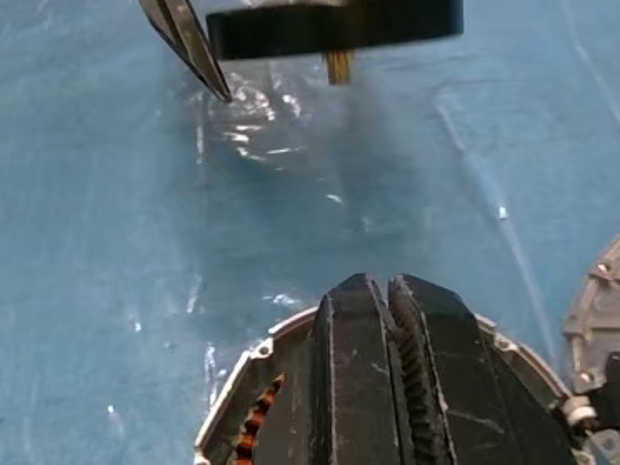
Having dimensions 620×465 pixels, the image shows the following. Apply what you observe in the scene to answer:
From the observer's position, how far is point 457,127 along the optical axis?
0.272m

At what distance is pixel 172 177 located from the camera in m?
0.264

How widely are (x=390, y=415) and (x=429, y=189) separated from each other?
190mm

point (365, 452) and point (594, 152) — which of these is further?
point (594, 152)

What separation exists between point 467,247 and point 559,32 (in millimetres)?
146

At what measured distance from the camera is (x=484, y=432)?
66 millimetres

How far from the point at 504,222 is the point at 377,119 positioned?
7.3 cm

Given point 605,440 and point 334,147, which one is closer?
point 605,440

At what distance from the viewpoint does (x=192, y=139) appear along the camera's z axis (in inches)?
10.96

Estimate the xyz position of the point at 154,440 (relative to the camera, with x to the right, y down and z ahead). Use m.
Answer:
(-0.045, 0.061, 0.191)

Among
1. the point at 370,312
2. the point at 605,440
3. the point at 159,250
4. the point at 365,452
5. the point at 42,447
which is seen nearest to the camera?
the point at 365,452

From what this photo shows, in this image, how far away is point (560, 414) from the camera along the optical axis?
0.158 metres

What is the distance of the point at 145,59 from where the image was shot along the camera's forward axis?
320mm

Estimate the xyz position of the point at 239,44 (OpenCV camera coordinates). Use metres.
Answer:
(-0.020, -0.054, 0.190)

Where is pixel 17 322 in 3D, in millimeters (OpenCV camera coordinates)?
(-99, 31, 221)

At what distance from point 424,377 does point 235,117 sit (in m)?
0.226

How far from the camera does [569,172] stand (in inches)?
9.91

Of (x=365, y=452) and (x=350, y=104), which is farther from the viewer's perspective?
(x=350, y=104)

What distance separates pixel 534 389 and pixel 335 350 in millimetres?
110

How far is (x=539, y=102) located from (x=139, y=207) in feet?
0.563

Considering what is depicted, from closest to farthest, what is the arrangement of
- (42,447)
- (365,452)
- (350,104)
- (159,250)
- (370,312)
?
(365,452) → (370,312) → (42,447) → (159,250) → (350,104)

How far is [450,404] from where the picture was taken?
6.8 cm

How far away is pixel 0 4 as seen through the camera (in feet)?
1.201
